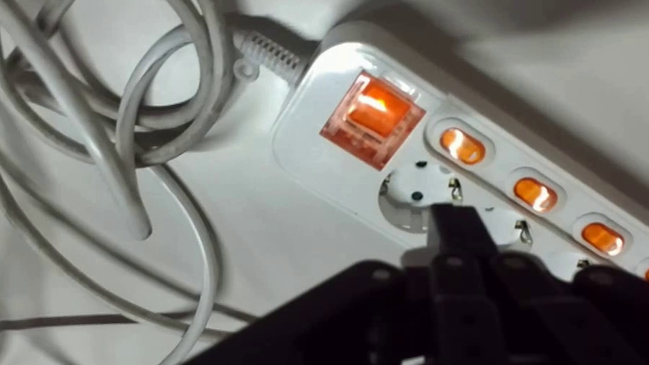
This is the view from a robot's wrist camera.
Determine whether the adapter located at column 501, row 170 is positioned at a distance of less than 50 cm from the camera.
yes
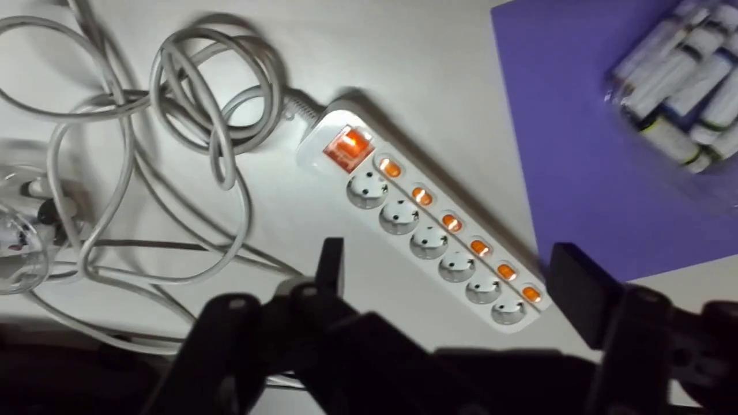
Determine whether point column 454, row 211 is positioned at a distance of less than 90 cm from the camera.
yes
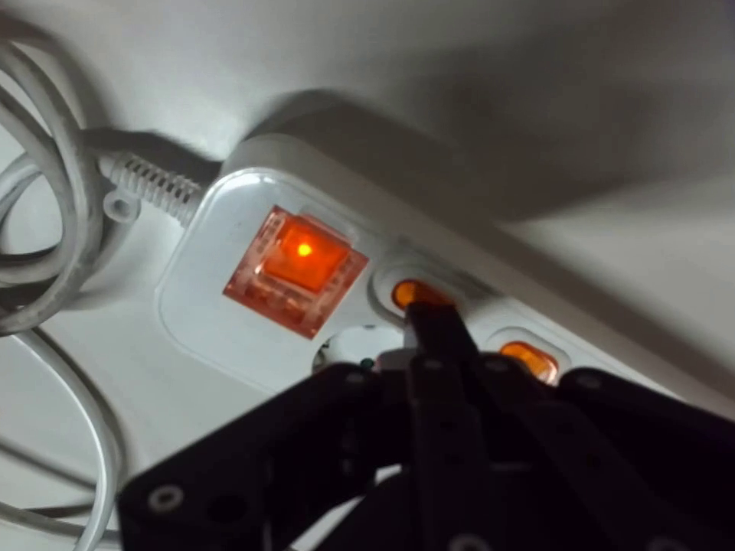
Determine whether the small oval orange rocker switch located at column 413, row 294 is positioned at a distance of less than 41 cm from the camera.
yes
